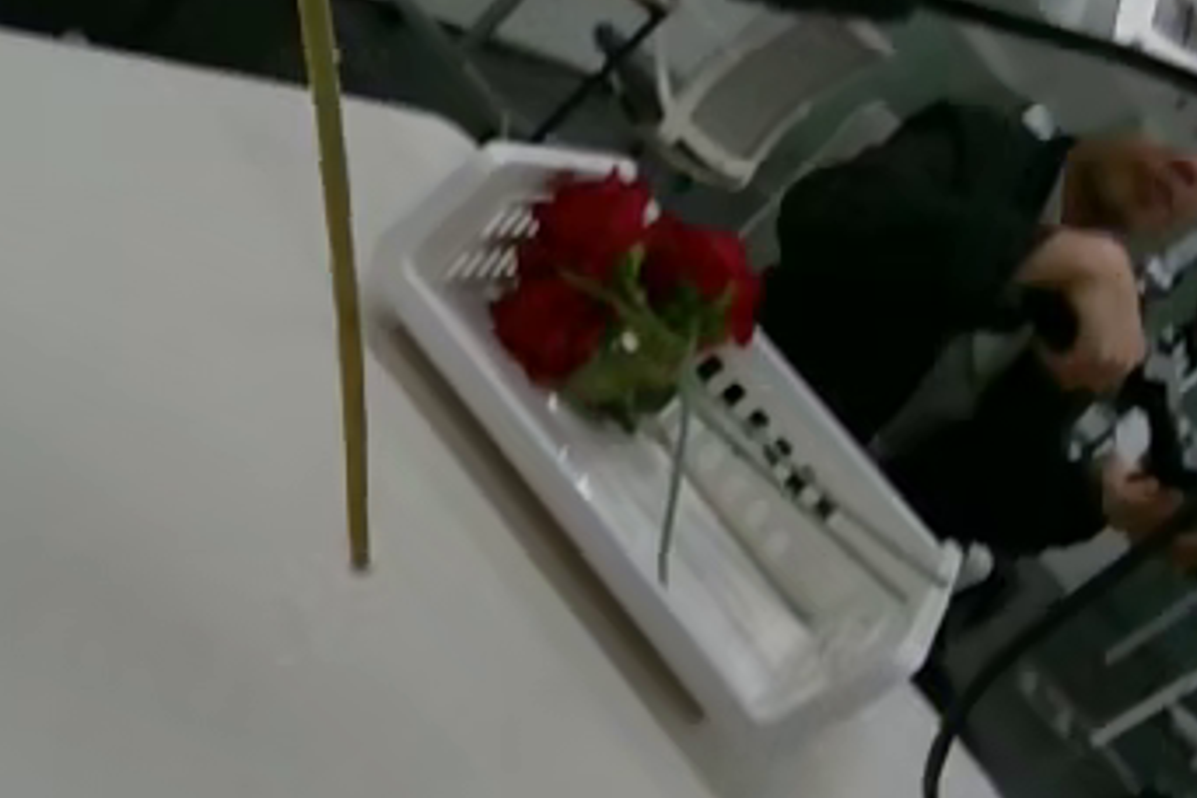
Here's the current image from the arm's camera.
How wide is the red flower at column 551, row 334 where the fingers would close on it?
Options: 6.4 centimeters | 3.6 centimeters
6.4 centimeters
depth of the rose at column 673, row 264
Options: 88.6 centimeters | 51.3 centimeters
88.6 centimeters
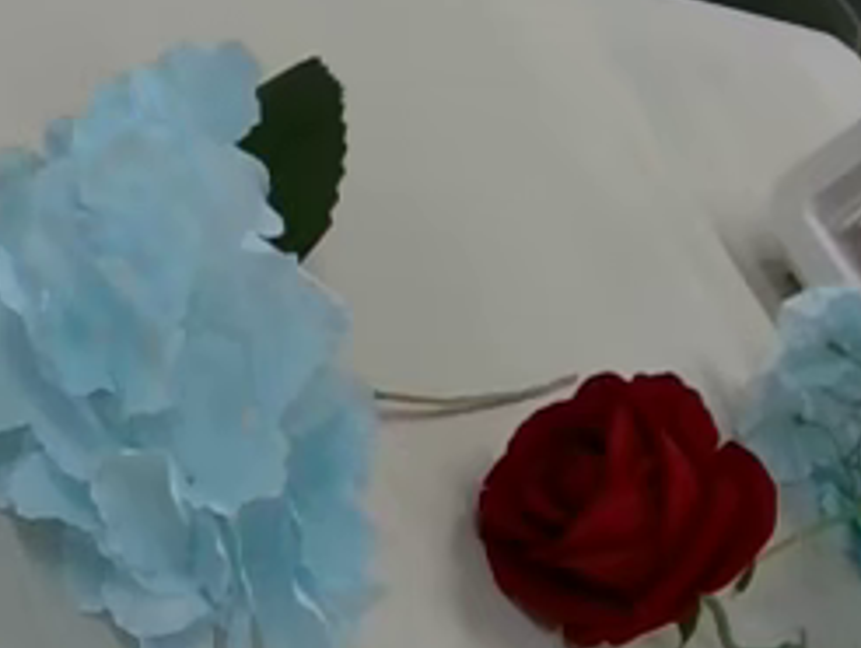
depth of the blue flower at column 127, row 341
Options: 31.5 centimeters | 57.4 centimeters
31.5 centimeters
